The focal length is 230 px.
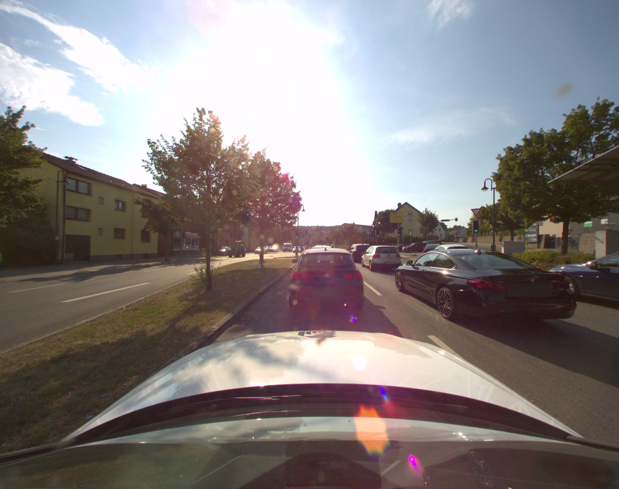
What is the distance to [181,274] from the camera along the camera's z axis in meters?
12.7

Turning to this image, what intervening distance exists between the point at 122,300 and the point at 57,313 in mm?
1303

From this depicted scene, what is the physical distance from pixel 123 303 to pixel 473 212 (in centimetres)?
2855

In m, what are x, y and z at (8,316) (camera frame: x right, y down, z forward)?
(-6.83, 1.61, 5.17)

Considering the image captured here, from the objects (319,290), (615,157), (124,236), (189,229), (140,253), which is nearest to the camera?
(319,290)

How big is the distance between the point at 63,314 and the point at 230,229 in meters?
47.7

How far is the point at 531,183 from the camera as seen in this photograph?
12.5m

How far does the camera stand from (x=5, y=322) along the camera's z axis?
471 cm

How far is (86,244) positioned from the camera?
19652mm

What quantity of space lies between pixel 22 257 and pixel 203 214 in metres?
18.8

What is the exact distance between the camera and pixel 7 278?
11457 mm

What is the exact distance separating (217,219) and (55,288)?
705 cm

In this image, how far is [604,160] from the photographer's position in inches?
343

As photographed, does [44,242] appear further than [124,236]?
No

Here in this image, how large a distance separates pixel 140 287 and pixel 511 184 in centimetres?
1949

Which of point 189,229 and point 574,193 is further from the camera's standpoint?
point 189,229

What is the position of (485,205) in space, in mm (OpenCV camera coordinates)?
(19390, -4180, 26211)

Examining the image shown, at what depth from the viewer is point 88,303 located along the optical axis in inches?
247

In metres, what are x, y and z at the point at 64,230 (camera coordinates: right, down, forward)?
(-18.90, -0.98, 17.57)

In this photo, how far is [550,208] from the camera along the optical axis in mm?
13050

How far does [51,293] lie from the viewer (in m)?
7.82

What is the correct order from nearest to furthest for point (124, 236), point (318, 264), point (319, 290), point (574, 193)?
point (319, 290) → point (318, 264) → point (574, 193) → point (124, 236)

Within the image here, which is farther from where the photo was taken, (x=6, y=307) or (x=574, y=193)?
(x=574, y=193)
